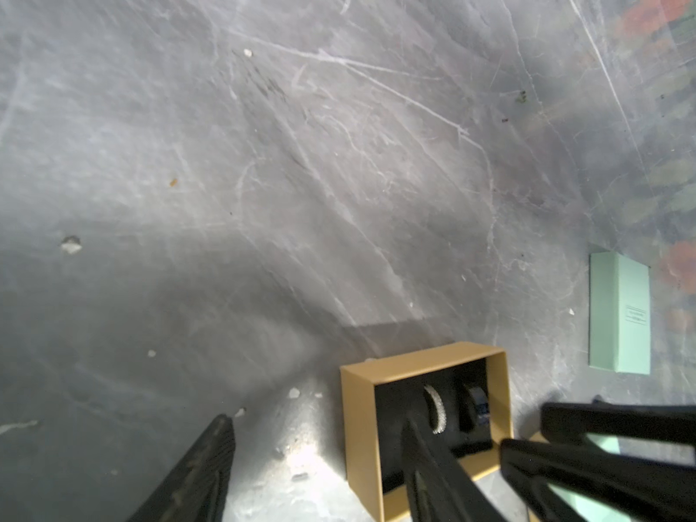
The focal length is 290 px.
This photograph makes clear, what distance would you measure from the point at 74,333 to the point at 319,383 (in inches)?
3.34

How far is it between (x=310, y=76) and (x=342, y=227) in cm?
6.4

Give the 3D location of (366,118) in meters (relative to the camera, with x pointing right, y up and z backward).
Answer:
(0.008, 0.064, -0.143)

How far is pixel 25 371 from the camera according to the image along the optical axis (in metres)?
0.076

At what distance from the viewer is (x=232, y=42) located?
0.113m

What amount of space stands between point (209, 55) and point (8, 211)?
8.1 centimetres

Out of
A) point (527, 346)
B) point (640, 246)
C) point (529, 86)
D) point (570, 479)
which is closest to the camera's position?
point (570, 479)

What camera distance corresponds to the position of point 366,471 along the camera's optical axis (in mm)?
110

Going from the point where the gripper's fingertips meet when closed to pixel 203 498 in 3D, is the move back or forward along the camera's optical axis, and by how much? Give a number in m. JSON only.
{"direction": "back", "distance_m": 0.030}

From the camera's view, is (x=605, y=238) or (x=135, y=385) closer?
(x=135, y=385)

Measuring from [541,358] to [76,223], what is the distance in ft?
0.804

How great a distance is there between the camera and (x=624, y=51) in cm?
30.1

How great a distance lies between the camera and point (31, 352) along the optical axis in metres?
0.077

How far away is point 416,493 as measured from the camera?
93 mm

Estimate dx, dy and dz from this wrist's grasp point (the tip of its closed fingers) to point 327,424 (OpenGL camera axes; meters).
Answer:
(-0.001, -0.013, -0.027)

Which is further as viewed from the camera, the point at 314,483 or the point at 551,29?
the point at 551,29

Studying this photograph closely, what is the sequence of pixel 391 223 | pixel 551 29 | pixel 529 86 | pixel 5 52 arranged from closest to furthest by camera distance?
pixel 5 52, pixel 391 223, pixel 529 86, pixel 551 29

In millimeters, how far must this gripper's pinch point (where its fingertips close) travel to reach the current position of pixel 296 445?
29

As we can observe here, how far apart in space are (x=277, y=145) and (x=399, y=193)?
0.064 metres

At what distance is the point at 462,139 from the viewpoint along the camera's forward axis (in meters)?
0.177

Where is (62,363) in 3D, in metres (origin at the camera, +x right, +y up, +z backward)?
(-0.085, -0.029, -0.080)

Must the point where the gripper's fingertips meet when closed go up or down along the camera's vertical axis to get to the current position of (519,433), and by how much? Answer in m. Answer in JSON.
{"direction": "down", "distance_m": 0.044}

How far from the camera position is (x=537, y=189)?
0.692 ft

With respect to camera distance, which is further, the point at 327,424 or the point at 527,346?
the point at 527,346

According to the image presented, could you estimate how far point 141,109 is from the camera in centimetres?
9.6

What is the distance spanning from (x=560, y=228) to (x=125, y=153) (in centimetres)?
25.8

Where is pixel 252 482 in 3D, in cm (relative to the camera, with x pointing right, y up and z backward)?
(-3.6, -7.6, -10.5)
